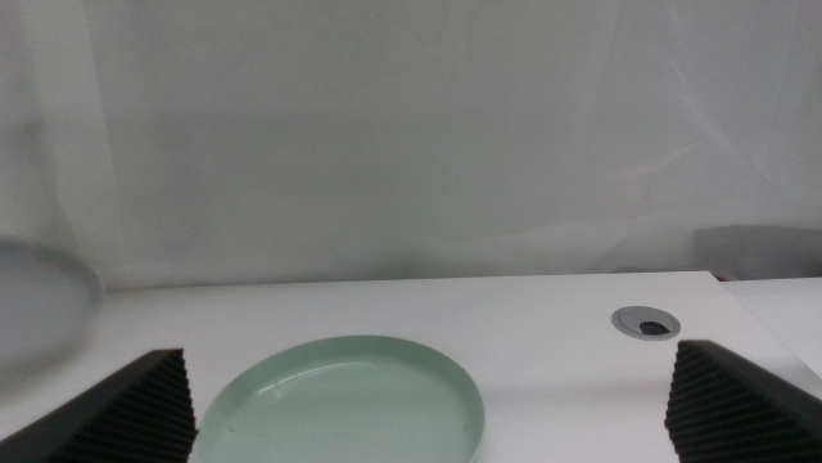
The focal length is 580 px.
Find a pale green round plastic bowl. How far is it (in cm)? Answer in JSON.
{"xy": [361, 399], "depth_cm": 42.5}
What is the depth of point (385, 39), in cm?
53.2
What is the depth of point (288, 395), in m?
0.43
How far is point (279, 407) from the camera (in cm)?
41.9
